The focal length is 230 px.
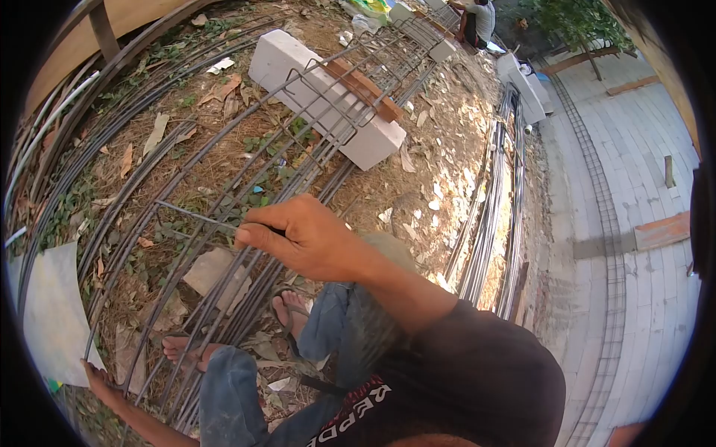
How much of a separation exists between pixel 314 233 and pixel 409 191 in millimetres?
838

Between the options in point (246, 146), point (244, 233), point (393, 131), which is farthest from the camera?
point (393, 131)

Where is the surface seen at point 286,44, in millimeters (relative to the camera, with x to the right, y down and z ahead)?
(-221, -554, 543)

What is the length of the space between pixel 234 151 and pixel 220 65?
0.367 metres

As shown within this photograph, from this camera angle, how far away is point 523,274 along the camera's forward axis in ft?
4.956

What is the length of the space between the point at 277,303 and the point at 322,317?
153 millimetres

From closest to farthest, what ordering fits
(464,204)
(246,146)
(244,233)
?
(244,233)
(246,146)
(464,204)

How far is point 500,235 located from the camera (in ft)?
4.600

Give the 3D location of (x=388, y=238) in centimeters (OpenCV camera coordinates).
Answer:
(5.5, 3.1, 39.8)

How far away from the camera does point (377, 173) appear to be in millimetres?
904

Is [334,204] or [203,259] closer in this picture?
[203,259]

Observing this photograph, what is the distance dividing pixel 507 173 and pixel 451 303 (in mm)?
1864

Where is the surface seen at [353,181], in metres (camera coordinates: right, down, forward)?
(-0.014, -0.141, 0.832)

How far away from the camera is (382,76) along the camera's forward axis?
103.0 centimetres

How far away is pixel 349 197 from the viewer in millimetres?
813

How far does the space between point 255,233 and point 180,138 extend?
567mm

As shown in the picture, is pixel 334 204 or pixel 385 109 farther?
pixel 334 204

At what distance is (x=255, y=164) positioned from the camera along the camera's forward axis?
2.062 feet

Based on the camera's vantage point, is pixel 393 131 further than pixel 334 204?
No

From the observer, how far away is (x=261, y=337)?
0.553 meters

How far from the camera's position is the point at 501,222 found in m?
1.415

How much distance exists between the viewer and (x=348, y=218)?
0.801 metres

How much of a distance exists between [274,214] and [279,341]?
547 millimetres
